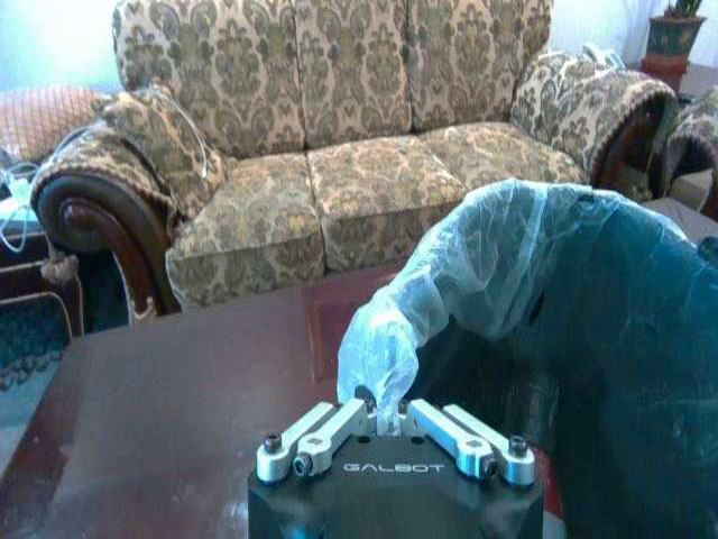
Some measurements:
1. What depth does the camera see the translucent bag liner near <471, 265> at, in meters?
Approx. 0.240 m
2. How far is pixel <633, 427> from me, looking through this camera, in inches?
Approx. 10.0 in
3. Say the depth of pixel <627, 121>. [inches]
Approx. 54.3 in
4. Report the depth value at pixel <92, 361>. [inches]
Approx. 29.6 in
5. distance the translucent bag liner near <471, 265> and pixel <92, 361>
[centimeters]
Approx. 83.1 cm
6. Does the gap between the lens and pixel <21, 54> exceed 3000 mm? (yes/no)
No
